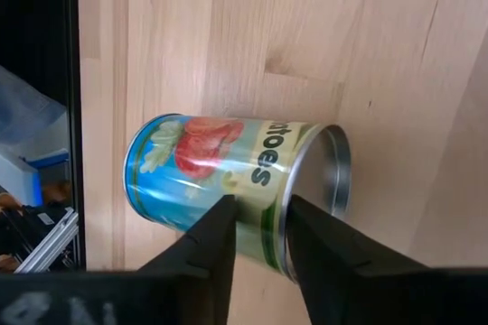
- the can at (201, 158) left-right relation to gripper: left
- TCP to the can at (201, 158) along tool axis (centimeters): 2.1
